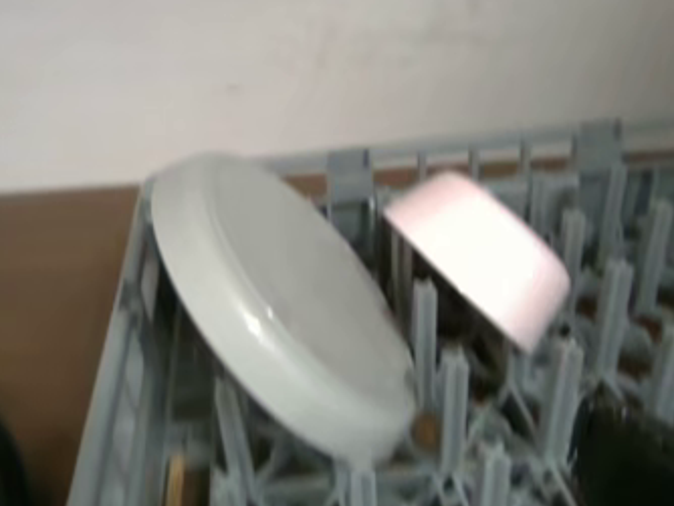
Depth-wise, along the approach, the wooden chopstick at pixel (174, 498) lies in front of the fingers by 0.17 m.
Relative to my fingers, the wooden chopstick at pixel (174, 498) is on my left.
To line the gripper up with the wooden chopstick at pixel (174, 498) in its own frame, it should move 0.05 m left and 0.22 m down.
